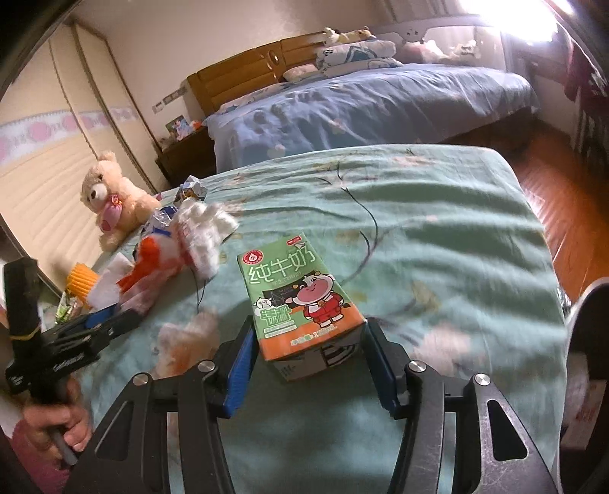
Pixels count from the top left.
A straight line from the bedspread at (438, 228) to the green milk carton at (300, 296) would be 116 millimetres long.
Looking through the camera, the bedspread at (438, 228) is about 154 millimetres away.
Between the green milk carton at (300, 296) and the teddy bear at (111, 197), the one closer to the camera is the green milk carton.
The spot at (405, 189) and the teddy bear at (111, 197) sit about 531 millimetres from each other.
